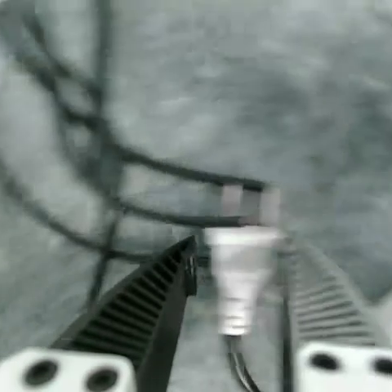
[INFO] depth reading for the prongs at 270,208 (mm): 129
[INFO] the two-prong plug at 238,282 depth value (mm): 128
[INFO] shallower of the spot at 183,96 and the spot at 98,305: spot at 98,305
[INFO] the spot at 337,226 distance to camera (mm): 124
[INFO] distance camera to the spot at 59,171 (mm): 146
